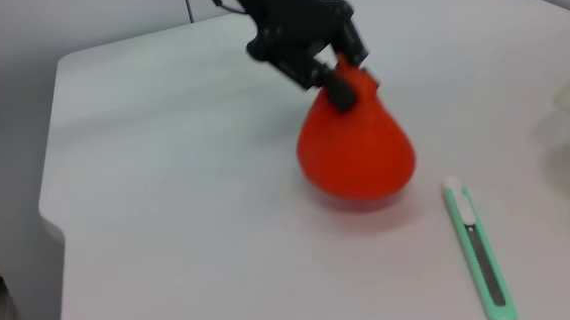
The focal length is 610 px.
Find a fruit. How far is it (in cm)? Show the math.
Position in the image: (355, 143)
Opposite edges: (309, 111), (414, 170)
Apparent size = sqrt((414 - 309)^2 + (170 - 111)^2) = 120 px
Real size: about 8.4 cm
Depth = focal length * real size / apparent size = 610 * 8.4 / 120 = 42.7 cm
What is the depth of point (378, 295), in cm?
36.4
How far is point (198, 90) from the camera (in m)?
0.668
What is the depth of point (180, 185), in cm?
50.7
